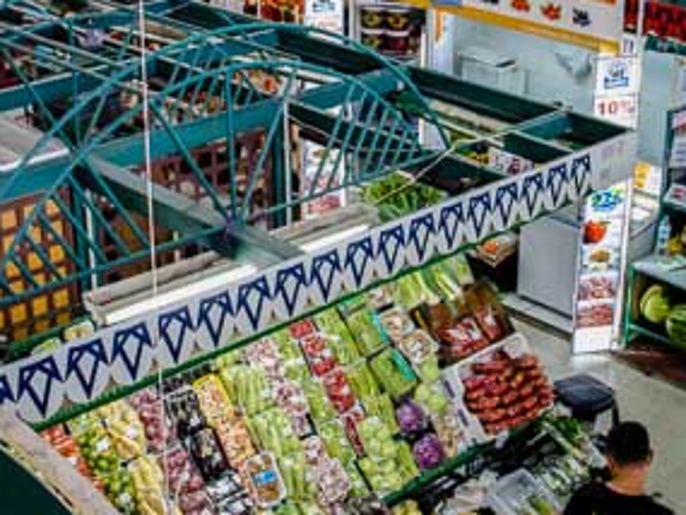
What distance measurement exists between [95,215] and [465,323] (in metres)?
2.32

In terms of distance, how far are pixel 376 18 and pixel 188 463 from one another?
6101 mm

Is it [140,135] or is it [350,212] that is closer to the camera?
[350,212]

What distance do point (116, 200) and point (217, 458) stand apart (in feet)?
4.04

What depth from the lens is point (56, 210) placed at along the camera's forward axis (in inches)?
237

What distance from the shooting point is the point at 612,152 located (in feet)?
18.1

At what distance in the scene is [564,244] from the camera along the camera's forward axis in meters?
9.34

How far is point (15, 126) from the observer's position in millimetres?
5816

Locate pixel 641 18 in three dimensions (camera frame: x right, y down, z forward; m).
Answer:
(2.04, -1.63, 8.31)

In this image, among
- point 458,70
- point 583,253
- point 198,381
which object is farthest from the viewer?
point 458,70

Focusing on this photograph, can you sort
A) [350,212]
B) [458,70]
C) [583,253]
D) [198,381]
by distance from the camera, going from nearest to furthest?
1. [350,212]
2. [198,381]
3. [583,253]
4. [458,70]

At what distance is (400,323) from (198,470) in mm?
1305

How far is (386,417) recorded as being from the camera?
597 centimetres

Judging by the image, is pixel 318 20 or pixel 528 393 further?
pixel 318 20

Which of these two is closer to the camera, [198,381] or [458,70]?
[198,381]

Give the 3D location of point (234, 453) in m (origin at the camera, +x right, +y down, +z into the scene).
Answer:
(-0.47, 0.86, 5.57)

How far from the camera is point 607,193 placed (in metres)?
8.49

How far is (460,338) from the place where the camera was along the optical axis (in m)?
6.46

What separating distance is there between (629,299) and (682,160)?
1093mm

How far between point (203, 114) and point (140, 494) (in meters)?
2.14

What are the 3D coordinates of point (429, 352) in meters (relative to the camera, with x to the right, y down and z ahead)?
(0.44, 0.47, 6.22)

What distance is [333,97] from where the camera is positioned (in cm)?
636

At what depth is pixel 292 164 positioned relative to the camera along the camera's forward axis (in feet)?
23.6
